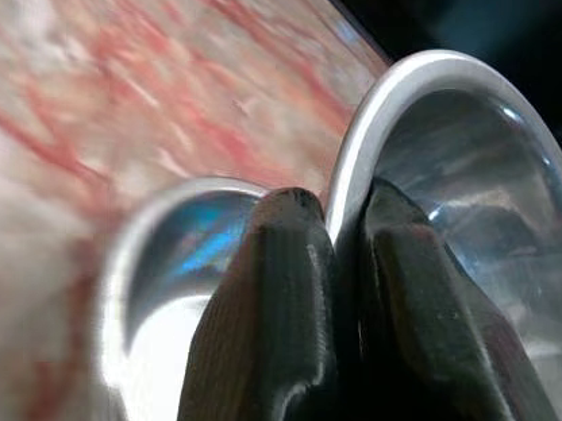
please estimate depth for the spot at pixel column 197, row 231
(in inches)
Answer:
Depth: 9.7in.
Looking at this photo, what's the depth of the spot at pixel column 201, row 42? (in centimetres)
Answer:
I'd estimate 39.1cm.
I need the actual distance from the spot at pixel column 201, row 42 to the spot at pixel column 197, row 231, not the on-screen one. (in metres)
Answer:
My estimate is 0.197m.
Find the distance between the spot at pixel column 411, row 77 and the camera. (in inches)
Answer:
Estimated at 4.3in.
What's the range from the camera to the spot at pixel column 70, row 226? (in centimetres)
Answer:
Close to 20.8cm.
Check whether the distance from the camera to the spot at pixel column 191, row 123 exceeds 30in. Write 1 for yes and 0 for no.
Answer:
0
